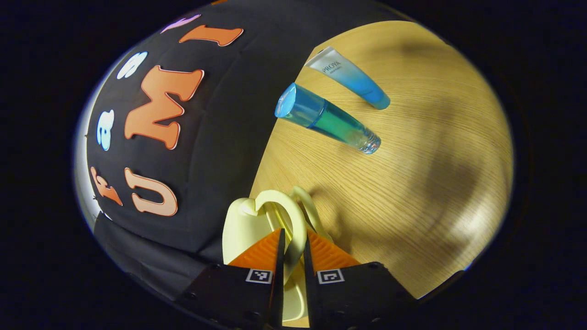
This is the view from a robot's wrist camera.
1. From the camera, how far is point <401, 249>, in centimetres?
Around 13.0 centimeters.
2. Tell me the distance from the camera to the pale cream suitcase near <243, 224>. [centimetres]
Around 17.7 centimeters.
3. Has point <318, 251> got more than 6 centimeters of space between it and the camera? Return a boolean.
True
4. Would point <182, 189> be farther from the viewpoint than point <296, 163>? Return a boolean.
True
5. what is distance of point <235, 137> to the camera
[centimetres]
Around 63.6 centimeters.
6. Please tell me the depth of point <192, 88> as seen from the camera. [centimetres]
Around 42.6 centimeters.
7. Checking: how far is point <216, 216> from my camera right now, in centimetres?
Around 74.1 centimeters.
